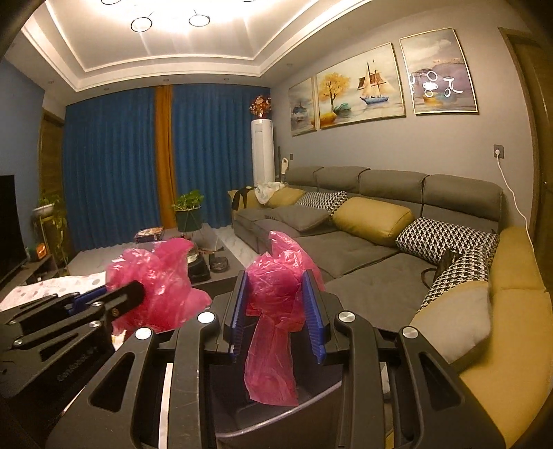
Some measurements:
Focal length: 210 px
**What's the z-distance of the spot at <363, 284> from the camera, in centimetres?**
Roughly 88.1cm.

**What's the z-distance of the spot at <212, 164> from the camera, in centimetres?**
Roughly 317.4cm.

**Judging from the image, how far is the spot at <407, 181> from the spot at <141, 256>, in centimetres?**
Roughly 169.9cm.

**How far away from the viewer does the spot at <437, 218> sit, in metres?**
Roughly 1.168m.

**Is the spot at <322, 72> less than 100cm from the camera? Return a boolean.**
False

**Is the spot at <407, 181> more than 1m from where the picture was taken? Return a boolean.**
True

